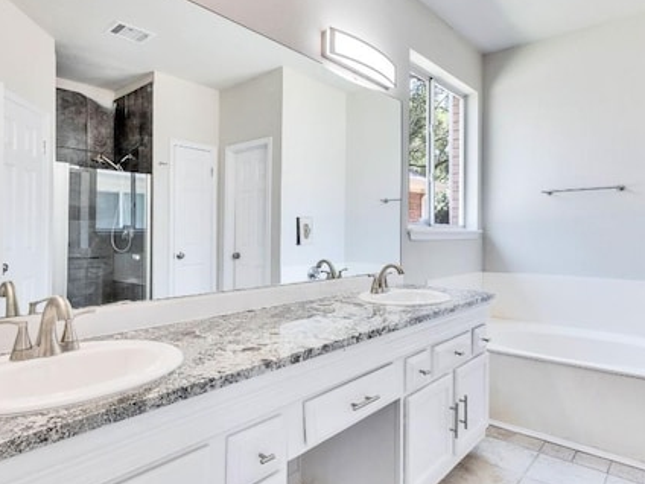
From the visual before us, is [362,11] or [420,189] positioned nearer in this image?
[362,11]

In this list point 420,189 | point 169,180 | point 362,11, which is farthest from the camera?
point 420,189

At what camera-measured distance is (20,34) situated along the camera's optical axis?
41.8 inches

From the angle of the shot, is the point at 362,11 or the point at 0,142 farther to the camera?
the point at 362,11

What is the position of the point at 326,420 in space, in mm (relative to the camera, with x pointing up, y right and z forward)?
(-486, 8, 1192)

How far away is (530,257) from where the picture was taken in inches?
130

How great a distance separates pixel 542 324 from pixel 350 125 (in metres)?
2.12

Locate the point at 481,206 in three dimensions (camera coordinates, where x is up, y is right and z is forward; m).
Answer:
(0.29, 1.26, 3.49)

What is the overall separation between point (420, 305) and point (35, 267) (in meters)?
1.31

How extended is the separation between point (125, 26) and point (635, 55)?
3.10 meters

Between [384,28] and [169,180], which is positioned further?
[384,28]

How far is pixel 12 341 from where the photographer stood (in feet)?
3.44

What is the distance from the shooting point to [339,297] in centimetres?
199

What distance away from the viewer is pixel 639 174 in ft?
9.34

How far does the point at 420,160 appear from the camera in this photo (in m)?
2.83

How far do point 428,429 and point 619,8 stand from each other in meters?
2.85

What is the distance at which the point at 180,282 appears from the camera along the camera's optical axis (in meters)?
1.44

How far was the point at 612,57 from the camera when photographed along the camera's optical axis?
2.92 m

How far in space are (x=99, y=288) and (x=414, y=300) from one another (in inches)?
51.9

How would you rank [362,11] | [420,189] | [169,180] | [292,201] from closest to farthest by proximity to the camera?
[169,180]
[292,201]
[362,11]
[420,189]

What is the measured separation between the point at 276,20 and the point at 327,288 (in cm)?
118

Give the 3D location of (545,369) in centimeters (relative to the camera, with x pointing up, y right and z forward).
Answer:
(-67, 117, 235)

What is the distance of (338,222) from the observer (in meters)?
2.11
